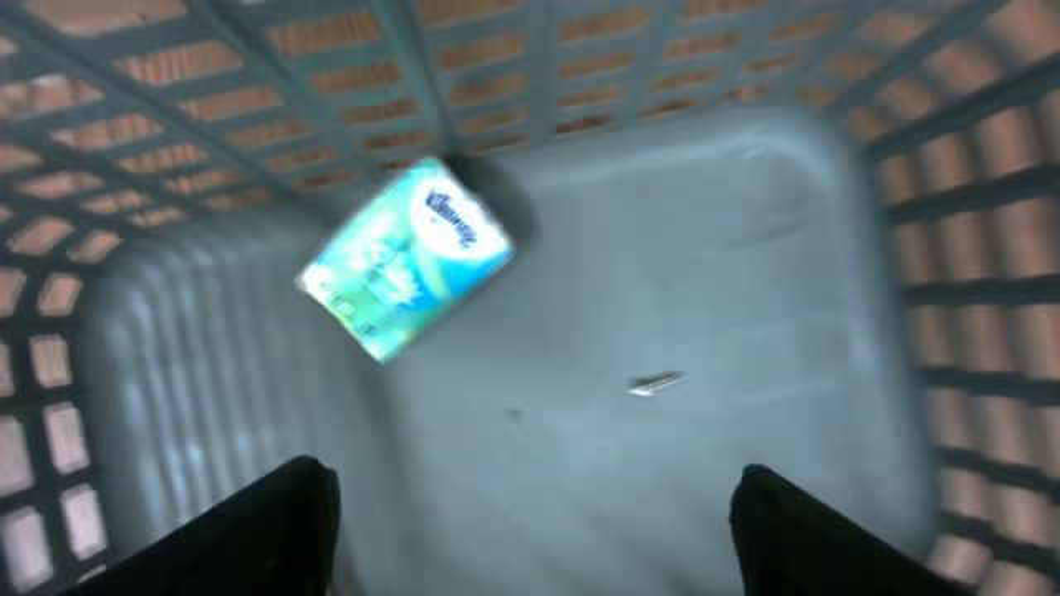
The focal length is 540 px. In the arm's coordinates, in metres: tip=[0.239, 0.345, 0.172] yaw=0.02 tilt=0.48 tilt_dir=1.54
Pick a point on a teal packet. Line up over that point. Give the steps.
Teal packet: pixel (421, 245)
Going straight down, the gripper lands at: (521, 382)
Offset right in the picture ~ -0.040 m
Offset up in the picture ~ 0.058 m
Picture right, in the arm's axes = (cos(yaw), sin(yaw)) = (cos(0.02), sin(0.02)) = (1.000, 0.020)
Picture up, in the arm's axes = (-sin(yaw), cos(yaw)) = (-0.020, 1.000)
Move = offset right * picture right + offset up * picture up = -0.040 * (1.000, 0.020) + 0.058 * (-0.020, 1.000) = (-0.041, 0.057) m
Goal = tip + move = (0.239, 0.345) + (-0.041, 0.057) = (0.198, 0.402) m
Length of the move = sqrt((-0.041)**2 + 0.057**2) = 0.070 m
Lined up before moving (within 0.02 m)? 0.070 >= 0.02, so no
